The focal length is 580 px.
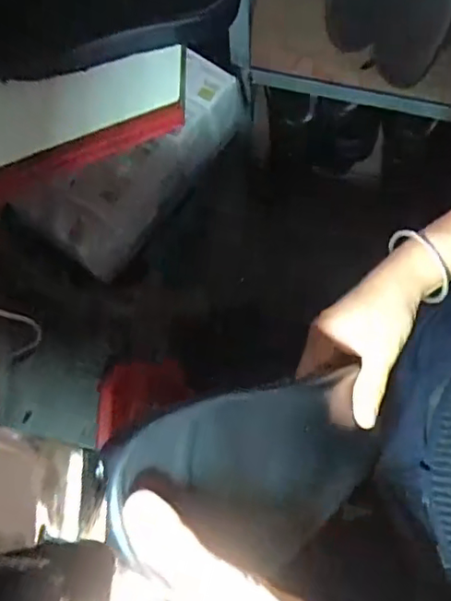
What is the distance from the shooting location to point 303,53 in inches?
35.12

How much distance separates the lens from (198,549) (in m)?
0.25

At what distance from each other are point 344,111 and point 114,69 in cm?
54.1

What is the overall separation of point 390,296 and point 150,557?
0.895 feet

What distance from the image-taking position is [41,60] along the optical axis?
49.9 centimetres

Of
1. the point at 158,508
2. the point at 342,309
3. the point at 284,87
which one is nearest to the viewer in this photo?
the point at 158,508

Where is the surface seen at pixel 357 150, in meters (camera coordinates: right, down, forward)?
(0.229, -0.259, 1.012)

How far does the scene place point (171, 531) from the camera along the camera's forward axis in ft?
0.80

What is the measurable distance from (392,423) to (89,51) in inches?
16.15

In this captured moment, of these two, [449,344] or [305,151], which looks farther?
[305,151]

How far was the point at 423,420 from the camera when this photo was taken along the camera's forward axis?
50.0 centimetres

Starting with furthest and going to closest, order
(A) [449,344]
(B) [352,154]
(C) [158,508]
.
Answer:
1. (B) [352,154]
2. (A) [449,344]
3. (C) [158,508]

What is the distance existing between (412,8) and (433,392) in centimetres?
65.0

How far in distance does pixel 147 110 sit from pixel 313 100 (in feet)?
1.74

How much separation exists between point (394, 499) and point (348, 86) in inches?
25.08

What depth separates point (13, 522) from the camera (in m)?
0.11

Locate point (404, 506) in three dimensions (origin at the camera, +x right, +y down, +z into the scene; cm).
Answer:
(15.1, 17.4, 48.4)

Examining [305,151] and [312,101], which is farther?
[305,151]

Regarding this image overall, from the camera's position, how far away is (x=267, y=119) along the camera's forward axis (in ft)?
3.20

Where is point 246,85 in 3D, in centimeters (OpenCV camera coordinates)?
(3.3, -33.1, 90.6)

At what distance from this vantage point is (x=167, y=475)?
0.27 metres

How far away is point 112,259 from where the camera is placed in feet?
2.66
